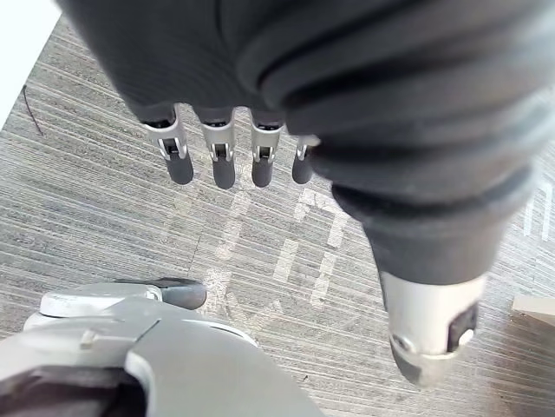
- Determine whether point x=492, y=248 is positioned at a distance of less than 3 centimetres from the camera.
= No
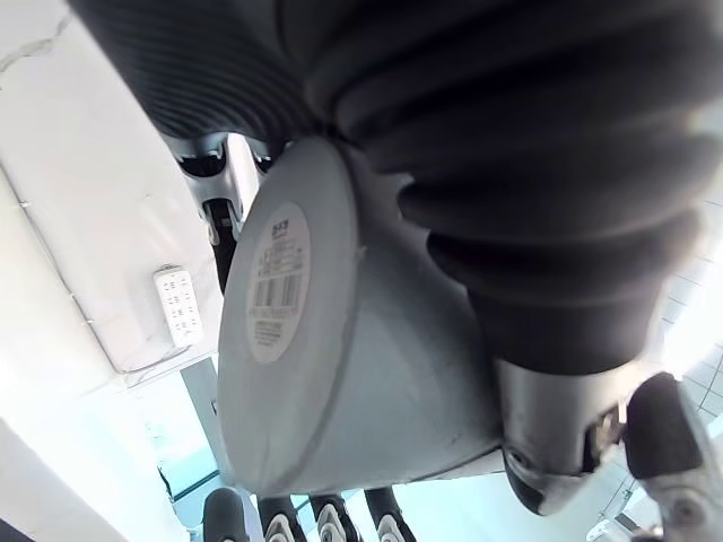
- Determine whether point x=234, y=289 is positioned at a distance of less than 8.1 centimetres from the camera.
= No
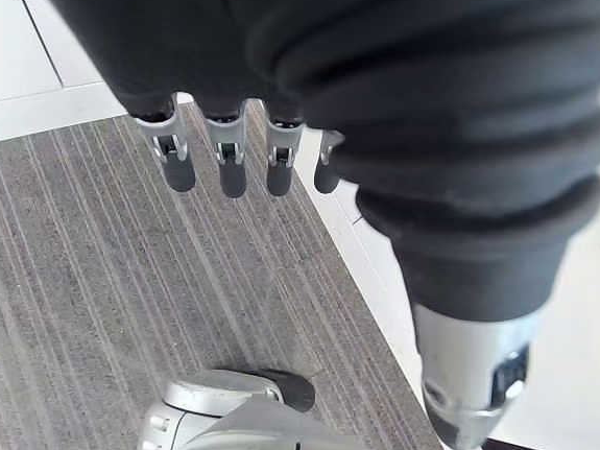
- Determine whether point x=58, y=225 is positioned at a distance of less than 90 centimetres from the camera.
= Yes
